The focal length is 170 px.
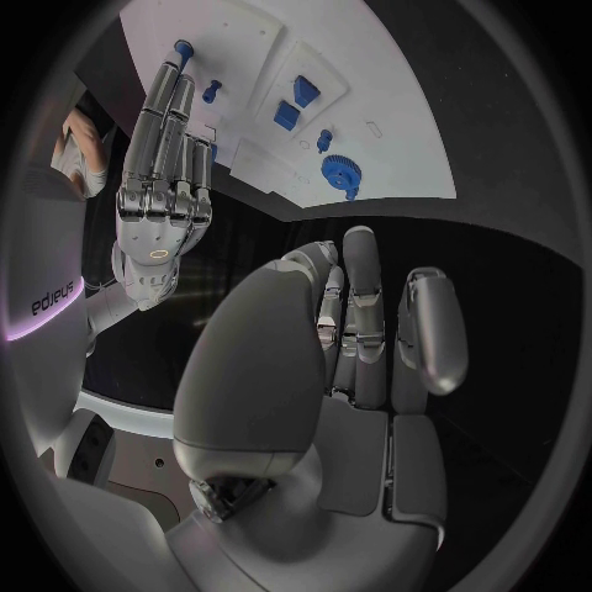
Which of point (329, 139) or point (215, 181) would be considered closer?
point (329, 139)

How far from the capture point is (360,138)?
0.483 feet

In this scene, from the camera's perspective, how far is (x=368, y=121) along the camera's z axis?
12.1 cm

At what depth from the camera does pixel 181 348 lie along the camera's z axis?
1018 millimetres

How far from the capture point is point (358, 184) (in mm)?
216

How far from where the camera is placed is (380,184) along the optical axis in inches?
8.18

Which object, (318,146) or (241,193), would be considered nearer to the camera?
(318,146)

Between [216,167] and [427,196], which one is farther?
[216,167]

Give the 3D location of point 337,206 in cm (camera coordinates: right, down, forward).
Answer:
(9.6, -17.3, 37.3)

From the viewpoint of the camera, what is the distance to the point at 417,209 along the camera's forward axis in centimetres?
21.8

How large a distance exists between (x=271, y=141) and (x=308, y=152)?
0.058 meters

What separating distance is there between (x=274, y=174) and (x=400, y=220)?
260mm

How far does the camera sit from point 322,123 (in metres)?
0.148

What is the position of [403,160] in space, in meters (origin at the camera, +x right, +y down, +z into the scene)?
(0.124, -0.126, 0.144)

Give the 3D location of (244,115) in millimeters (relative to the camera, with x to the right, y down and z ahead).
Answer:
(-69, -192, 164)

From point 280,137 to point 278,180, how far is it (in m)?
0.134

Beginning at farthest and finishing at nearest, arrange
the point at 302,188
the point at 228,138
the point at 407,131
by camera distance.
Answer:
the point at 302,188, the point at 228,138, the point at 407,131

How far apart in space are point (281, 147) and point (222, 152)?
0.149 meters

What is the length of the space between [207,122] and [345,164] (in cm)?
19.9

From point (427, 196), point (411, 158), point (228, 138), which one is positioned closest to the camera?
point (411, 158)

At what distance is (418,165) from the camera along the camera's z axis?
0.137 meters

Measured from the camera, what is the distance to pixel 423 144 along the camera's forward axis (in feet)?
0.361

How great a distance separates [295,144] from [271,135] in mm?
36
